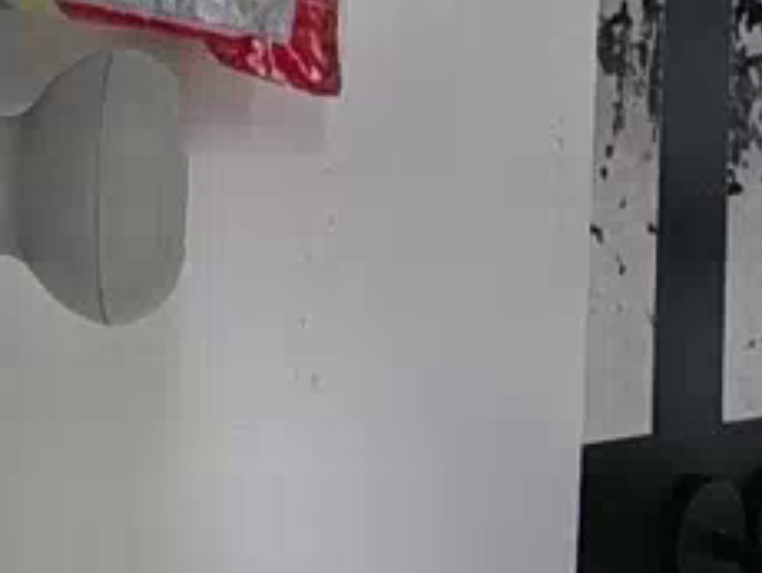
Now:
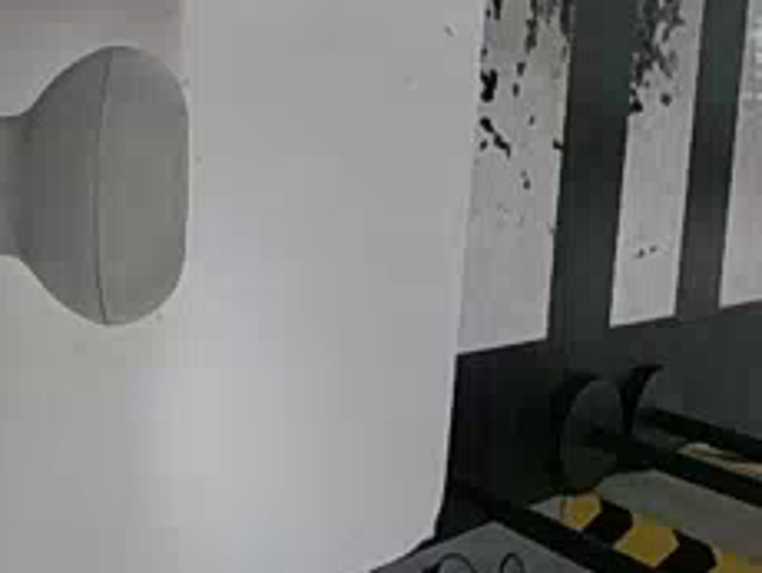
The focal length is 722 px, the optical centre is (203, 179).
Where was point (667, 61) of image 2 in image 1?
out of view
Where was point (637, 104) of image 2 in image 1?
[736, 184]
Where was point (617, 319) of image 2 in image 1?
[731, 415]
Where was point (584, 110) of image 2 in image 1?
[678, 191]
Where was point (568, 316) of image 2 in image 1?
[674, 410]
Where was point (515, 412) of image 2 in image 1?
[621, 514]
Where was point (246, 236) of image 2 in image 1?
[382, 339]
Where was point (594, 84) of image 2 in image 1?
[688, 164]
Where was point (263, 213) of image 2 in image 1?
[396, 317]
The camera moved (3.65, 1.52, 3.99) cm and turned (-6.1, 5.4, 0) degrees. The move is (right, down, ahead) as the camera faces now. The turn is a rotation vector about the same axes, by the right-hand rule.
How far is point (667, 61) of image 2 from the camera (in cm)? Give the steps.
Same point in image 1: out of view, so can't triangulate
Depth by eye ≈ 211.8 cm
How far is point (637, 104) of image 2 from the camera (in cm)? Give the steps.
Same point in image 1: (736, 184)
Lens distortion: small
Corrected for the turn = (736, 184) rotated by (6.1, -5.4, 0) degrees = (640, 109)
Parallax in y = 109 − 104 = 5 px, too small to triangulate
Depth by eye ≈ 203.9 cm
